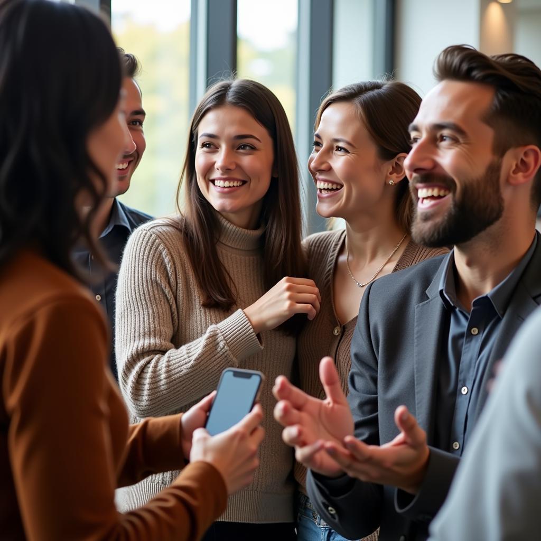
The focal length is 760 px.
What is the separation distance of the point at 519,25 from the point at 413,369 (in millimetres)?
5187

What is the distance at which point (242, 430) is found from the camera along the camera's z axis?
1.31 meters

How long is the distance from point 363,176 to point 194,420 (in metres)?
1.16

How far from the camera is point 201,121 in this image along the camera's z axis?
2.39 metres

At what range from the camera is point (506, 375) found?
0.86m

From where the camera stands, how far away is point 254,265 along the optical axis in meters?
2.35

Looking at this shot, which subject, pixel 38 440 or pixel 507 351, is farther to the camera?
pixel 507 351

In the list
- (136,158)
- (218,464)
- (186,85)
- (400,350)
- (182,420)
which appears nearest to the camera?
(218,464)

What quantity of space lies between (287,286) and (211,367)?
12.6 inches

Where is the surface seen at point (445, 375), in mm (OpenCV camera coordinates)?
(391, 236, 1705)

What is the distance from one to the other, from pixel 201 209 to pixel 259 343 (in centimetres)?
51

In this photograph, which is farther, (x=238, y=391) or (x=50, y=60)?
(x=238, y=391)

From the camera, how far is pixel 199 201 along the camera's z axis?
236 centimetres

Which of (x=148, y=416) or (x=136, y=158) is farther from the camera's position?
(x=136, y=158)

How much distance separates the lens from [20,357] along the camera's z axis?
100 centimetres

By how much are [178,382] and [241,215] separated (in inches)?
24.2

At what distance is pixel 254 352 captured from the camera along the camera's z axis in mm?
2078

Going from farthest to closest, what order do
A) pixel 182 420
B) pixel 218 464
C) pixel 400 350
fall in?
pixel 400 350, pixel 182 420, pixel 218 464

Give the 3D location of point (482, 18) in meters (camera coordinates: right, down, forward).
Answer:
(1.45, -1.73, 5.22)

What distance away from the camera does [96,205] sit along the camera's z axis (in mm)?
1169

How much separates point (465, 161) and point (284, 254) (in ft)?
2.40

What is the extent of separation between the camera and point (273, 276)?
2.32m

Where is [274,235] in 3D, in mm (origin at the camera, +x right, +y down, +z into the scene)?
(12, -107, 2355)
